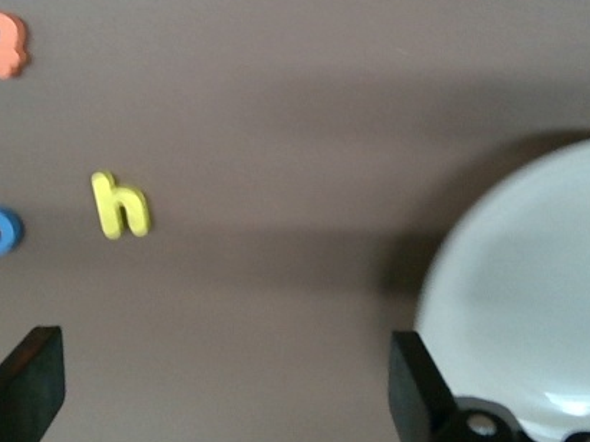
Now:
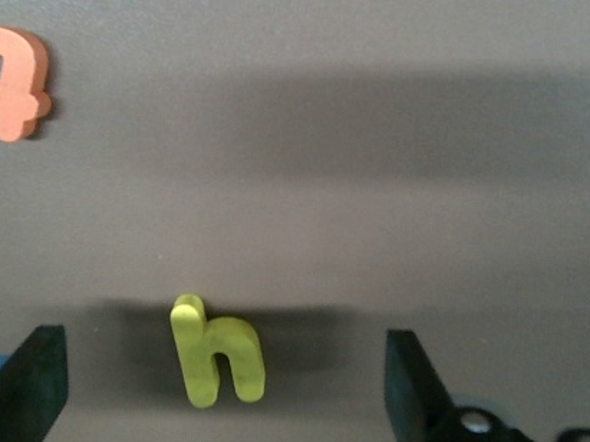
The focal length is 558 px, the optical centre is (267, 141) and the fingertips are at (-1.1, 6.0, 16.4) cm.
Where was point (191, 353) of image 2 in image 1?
[104, 205]
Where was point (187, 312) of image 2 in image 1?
[102, 181]
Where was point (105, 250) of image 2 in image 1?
[56, 144]
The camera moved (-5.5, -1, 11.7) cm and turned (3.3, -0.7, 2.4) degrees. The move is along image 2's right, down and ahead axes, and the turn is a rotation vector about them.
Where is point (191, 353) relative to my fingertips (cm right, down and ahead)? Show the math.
Match in image 1: (104, 205)
Lens distortion: small
Corrected for the turn = (104, 205) rotated by (-3.3, 0.7, -2.4) degrees = (114, 244)
Shift in y = 244 - 353 = -109 px
Pixels from centre = 244 - 141 = 103 px
Depth = (focal length * move down - pixels from centre * move ahead) / shift = (558 * (-1) - 103 * 11.7) / (-109) = (-558 - 1205.1) / (-109) = -1763.1 / (-109) = 16.2 cm
Right of the camera = (x - centre x) * depth / focal length = (191 - 267) * 16.2 / 558 = -2.2 cm
Down from the camera = (y - centre y) * depth / focal length = (353 - 141) * 16.2 / 558 = 6.2 cm
From the fingertips = (right, down, depth) - fingertips = (-2.2, 6.2, 16.2) - (-1.1, 6.0, 16.4) = (-1.1, 0.2, -0.2) cm
Between the fingers? yes
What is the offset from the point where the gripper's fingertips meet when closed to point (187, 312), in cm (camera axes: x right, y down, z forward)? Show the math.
Match in image 1: (102, 181)
Lens distortion: small
Corrected for the turn = (102, 181) rotated by (-3.3, 0.7, -2.4) degrees = (111, 220)
Shift in y = 220 - 312 = -92 px
Pixels from centre = 220 - 141 = 79 px
Depth = (focal length * move down - pixels from centre * move ahead) / shift = (558 * (-1) - 79 * 11.7) / (-92) = (-558 - 924.3) / (-92) = -1482.3 / (-92) = 16.1 cm
Right of the camera = (x - centre x) * depth / focal length = (187 - 267) * 16.1 / 558 = -2.3 cm
Down from the camera = (y - centre y) * depth / focal length = (312 - 141) * 16.1 / 558 = 4.9 cm
From the fingertips = (right, down, depth) - fingertips = (-2.3, 4.9, 16.1) - (-1.1, 6.0, 16.4) = (-1.2, -1.1, -0.3) cm
Between the fingers? maybe
